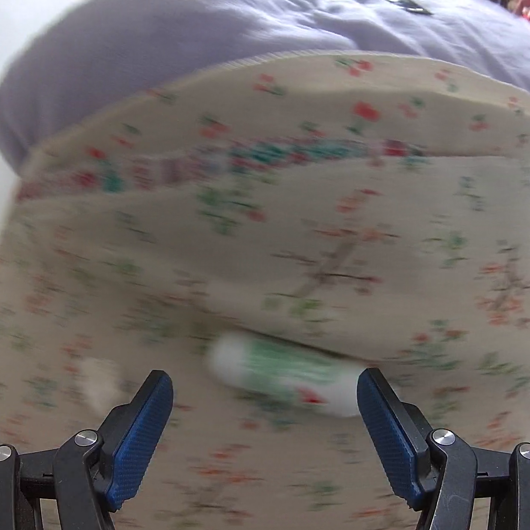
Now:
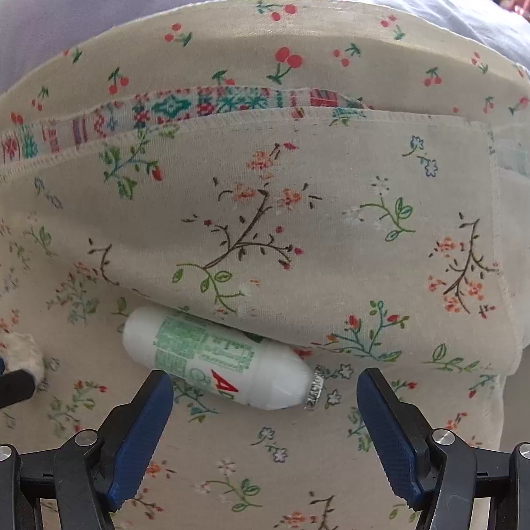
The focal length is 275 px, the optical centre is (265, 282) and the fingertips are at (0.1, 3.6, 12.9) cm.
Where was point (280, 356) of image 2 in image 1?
[355, 370]
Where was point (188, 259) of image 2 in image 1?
[282, 289]
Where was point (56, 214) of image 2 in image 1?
[144, 247]
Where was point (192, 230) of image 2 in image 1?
[287, 264]
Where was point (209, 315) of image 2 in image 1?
[298, 337]
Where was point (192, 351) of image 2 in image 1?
[280, 370]
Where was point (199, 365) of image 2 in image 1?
[286, 382]
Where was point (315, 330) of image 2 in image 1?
[390, 346]
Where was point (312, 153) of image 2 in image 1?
[387, 197]
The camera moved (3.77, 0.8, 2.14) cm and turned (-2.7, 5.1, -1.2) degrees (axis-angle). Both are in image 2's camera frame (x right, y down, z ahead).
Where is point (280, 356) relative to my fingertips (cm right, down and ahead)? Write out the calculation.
Same point in image 1: (355, 370)
Lens distortion: too large to triangulate
Estimated depth ≈ 14.8 cm
Right of the camera = (x − centre x) × depth ÷ focal length = (280 − 265) × 14.8 ÷ 275 = 0.8 cm
Down from the camera = (y − centre y) × depth ÷ focal length = (356 − 282) × 14.8 ÷ 275 = 4.0 cm
Offset = (right, down, depth) − fingertips = (0.8, 4.0, 14.8) − (0.1, 3.6, 12.9) = (0.7, 0.4, 1.9) cm
Would the fingertips close on that exact spot? no
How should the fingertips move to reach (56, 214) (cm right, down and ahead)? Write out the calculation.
Same point in image 1: (144, 247)
Lens distortion: too large to triangulate
Estimated depth ≈ 13.9 cm
Right of the camera ≈ -13.8 cm
Down from the camera ≈ -4.5 cm
Offset = (right, down, depth) − fingertips = (-13.8, -4.5, 13.9) − (0.1, 3.6, 12.9) = (-13.9, -8.1, 1.0) cm
Would the fingertips close on that exact spot? no
